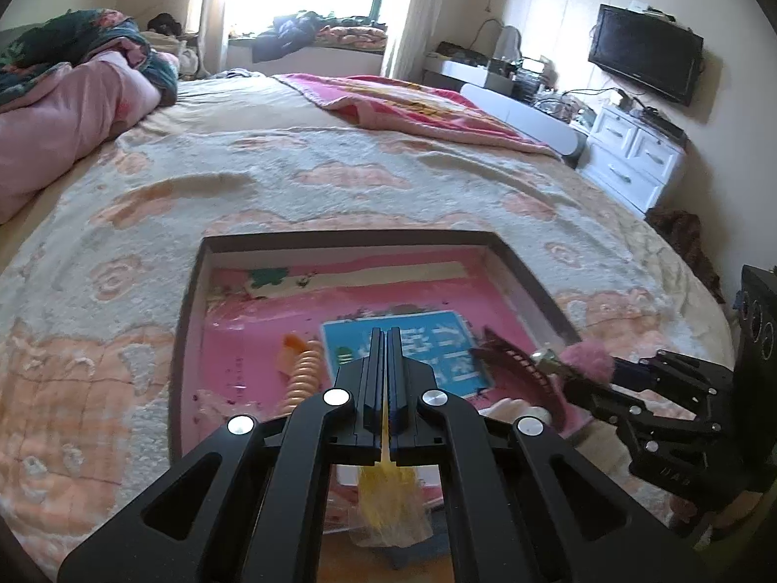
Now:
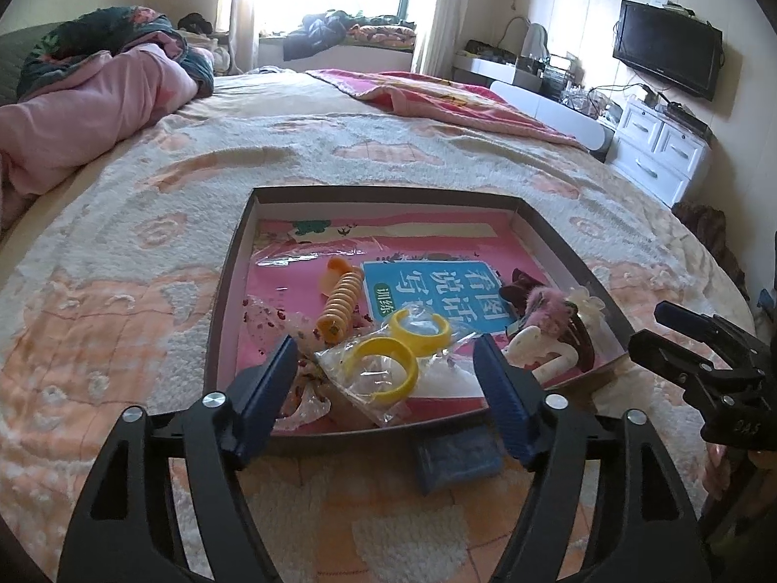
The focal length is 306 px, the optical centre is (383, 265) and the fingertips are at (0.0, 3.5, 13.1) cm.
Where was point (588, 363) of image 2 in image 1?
[560, 423]
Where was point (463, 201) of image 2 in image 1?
[431, 240]
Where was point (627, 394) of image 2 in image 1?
[596, 451]
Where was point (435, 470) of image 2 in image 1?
[405, 551]
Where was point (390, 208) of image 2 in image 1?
[353, 252]
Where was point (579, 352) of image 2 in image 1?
[551, 413]
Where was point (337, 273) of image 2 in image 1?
[294, 351]
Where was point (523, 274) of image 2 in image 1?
[494, 335]
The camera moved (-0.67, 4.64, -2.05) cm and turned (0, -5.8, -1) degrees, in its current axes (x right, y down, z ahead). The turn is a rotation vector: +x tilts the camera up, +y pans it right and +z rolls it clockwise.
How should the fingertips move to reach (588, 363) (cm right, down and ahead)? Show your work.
In image 1: (560, 423)
Lens distortion: too large to triangulate
Depth ~ 18.6 cm
Right of the camera ~ 15.6 cm
Down from the camera ~ 7.5 cm
Offset = (right, down, depth) - fingertips = (15.6, 7.5, 18.6) - (0.0, 3.5, 13.1) = (15.6, 4.0, 5.5) cm
If I closed now, would that point be between the fingertips? no
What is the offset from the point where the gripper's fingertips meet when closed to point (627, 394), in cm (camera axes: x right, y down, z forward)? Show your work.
In image 1: (596, 451)
Lens distortion: too large to triangulate
Depth ~ 16.4 cm
Right of the camera ~ 19.0 cm
Down from the camera ~ 10.0 cm
Offset = (right, down, depth) - fingertips = (19.0, 10.0, 16.4) - (0.0, 3.5, 13.1) = (19.0, 6.5, 3.3) cm
If I closed now, would that point be between the fingertips? no
